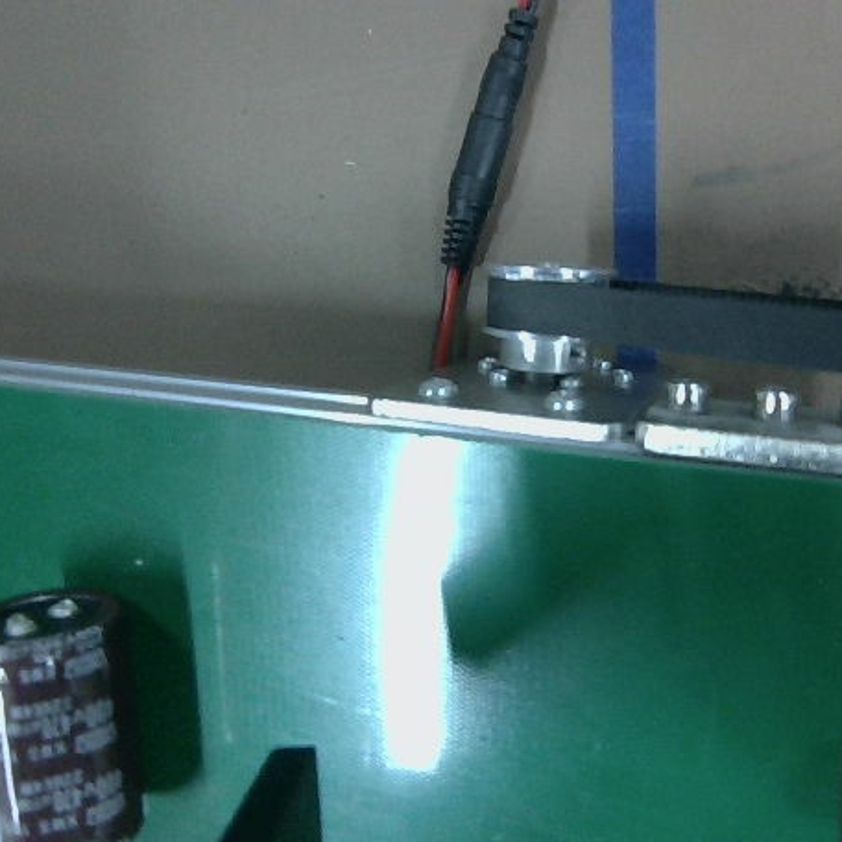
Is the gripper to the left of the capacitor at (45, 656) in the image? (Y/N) N
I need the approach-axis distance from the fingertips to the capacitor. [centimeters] I'd say 1.0 centimetres.
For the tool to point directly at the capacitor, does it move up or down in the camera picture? The gripper should go up.
